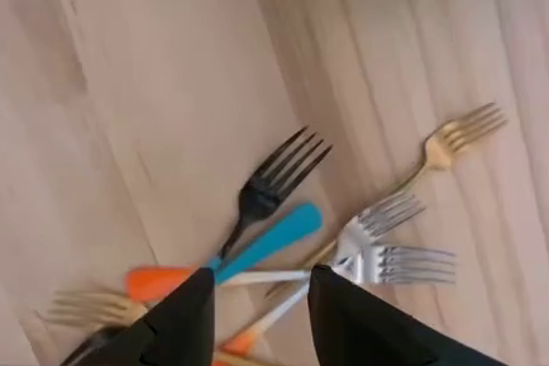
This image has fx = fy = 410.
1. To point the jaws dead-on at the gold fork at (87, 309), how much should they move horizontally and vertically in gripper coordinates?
Shift 3.8 inches left and 3.6 inches down.
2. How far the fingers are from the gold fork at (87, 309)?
7.1 inches, roughly.
